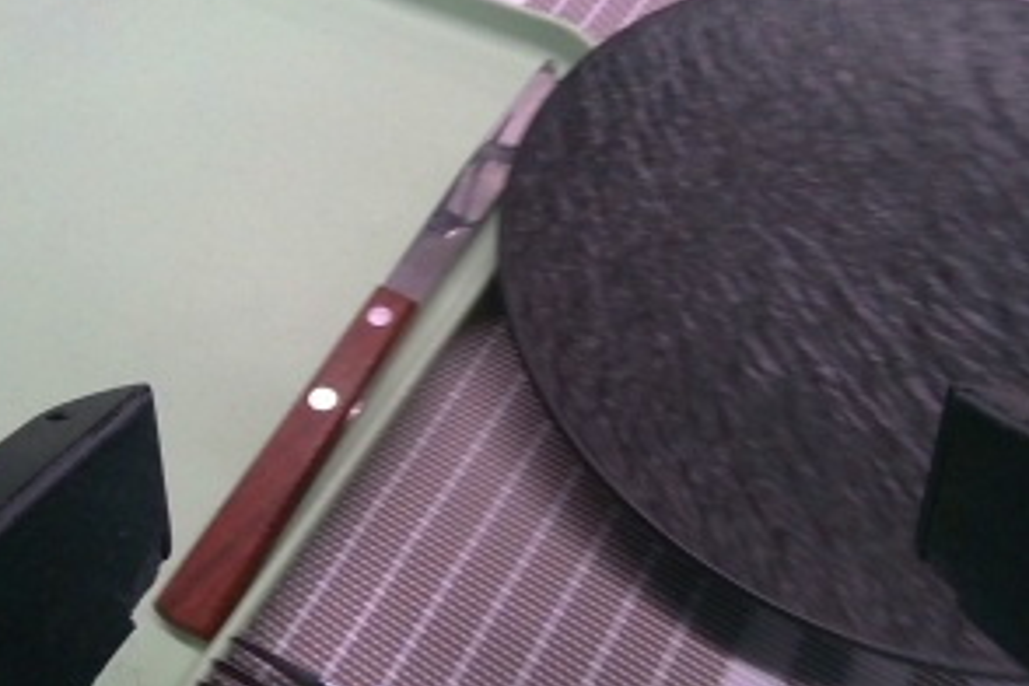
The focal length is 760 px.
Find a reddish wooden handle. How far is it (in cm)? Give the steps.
Position in the image: (208, 582)
Endpoints: (180, 625), (409, 298)
Apparent size = √((409 − 180)² + (625 − 298)²) = 399 px
Actual size ≈ 10.1 cm
Distance from the camera = focal length × actual size / apparent size = 760 × 10.1 / 399 = 19.2 cm
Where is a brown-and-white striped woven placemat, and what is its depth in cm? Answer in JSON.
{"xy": [488, 600], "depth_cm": 17.8}
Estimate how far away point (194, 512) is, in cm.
19.3
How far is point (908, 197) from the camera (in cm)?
20.9
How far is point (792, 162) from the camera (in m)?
0.217
